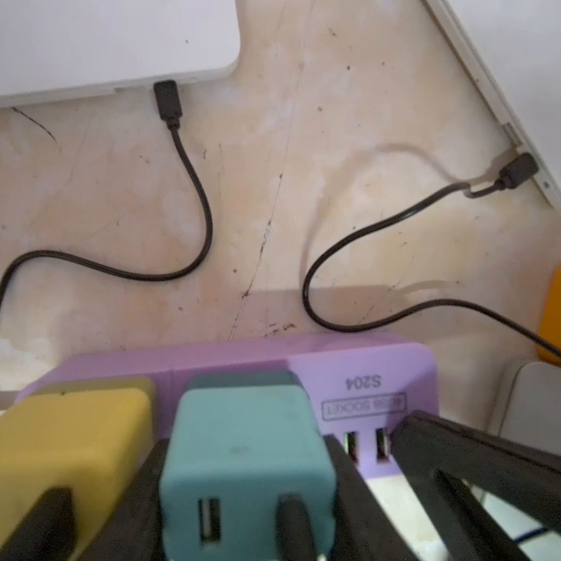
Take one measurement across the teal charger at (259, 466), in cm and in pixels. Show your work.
True size ≈ 4.1 cm
Opposite edges: (162, 471), (332, 463)
Size in pixels = √((332 - 162)² + (471 - 463)²) = 170 px
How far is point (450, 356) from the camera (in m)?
0.156
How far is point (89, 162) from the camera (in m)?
0.140
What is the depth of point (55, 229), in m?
0.140
